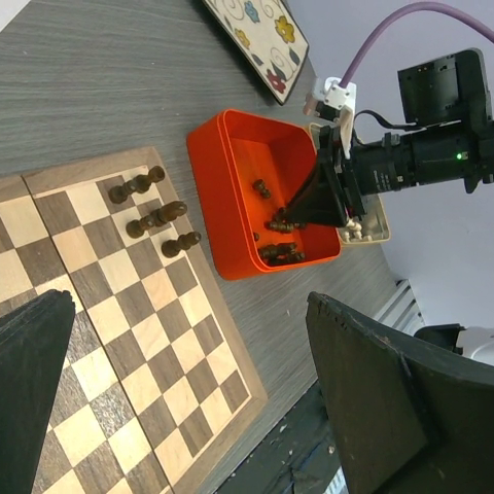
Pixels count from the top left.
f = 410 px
Does shifting the gripper rightward move it toward the board at column 161, row 391? Return JSON. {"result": false}
Please indicate whether the orange bin at column 230, row 159 is to the right or left of the gripper jaws in the image. Return JSON. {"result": "right"}
